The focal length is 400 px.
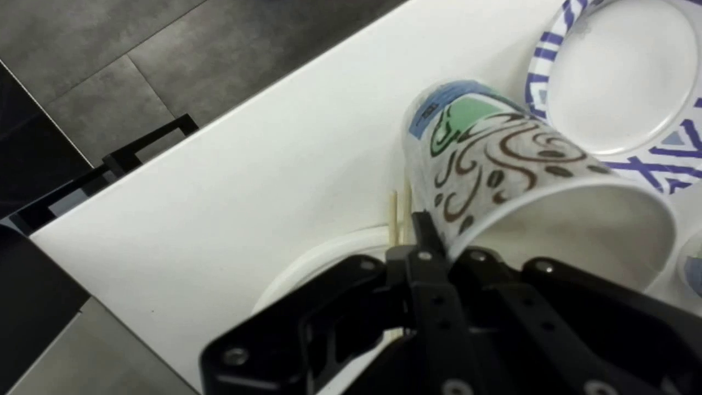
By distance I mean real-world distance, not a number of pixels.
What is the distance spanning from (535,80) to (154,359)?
0.324 metres

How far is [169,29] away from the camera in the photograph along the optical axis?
990mm

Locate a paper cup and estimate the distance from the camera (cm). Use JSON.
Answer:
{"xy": [499, 159], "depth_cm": 13.8}

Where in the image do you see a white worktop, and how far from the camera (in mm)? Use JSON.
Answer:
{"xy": [219, 181], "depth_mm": 266}

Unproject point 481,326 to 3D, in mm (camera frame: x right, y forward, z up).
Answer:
(33, 104, -33)

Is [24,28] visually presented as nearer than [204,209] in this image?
No

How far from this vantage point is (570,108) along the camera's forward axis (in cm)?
26.6

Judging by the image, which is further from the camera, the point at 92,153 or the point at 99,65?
the point at 92,153

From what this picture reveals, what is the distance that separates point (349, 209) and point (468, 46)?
0.422 feet

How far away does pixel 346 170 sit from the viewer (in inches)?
10.61

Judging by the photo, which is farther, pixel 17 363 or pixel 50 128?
pixel 50 128

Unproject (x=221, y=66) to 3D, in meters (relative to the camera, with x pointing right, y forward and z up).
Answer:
(-0.337, 1.028, 0.339)

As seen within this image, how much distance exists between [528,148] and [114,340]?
0.294 m

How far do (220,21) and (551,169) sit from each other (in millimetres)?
1040

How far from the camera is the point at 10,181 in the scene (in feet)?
3.566

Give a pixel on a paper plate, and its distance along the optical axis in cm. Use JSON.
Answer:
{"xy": [620, 72], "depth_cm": 26.0}

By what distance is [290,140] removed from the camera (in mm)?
260

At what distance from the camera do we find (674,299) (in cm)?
33.2

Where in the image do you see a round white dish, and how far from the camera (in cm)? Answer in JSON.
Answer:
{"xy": [307, 261], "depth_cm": 27.6}

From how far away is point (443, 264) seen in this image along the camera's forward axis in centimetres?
12.6

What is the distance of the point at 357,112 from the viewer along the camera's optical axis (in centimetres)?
25.6
